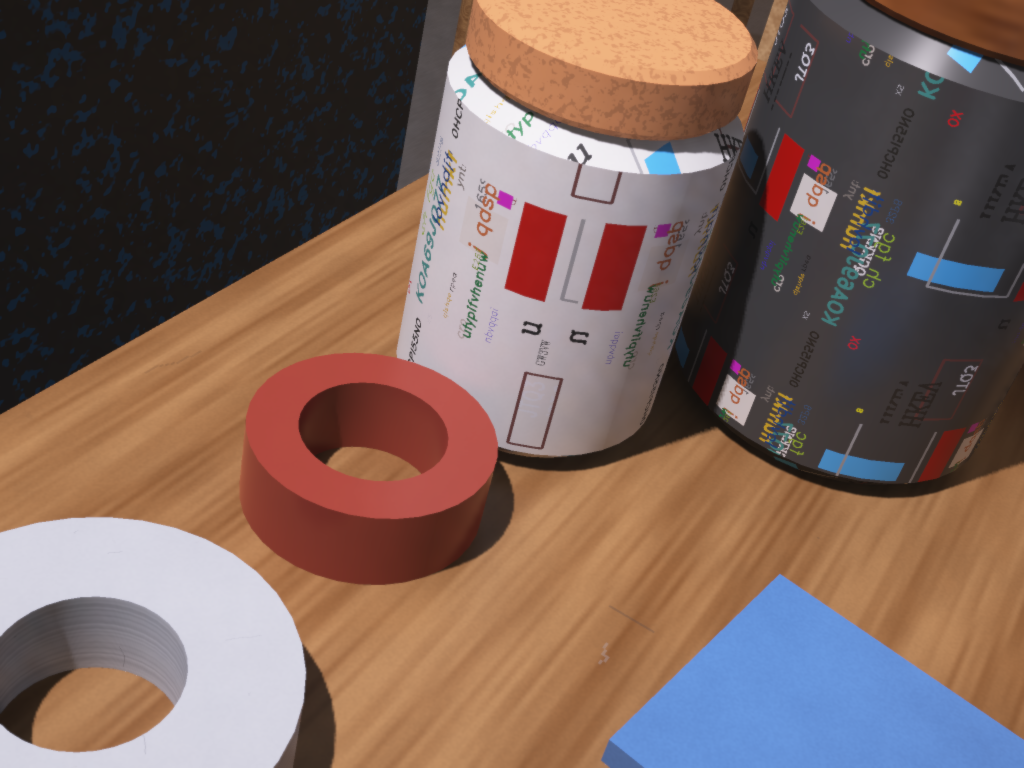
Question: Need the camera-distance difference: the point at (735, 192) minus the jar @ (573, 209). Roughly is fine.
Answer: 52 millimetres

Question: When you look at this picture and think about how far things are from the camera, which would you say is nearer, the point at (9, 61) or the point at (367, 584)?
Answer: the point at (367, 584)

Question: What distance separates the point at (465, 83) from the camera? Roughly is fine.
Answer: 265 millimetres

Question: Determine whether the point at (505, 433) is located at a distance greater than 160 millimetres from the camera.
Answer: yes

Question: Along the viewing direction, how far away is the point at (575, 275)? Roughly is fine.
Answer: 266 millimetres

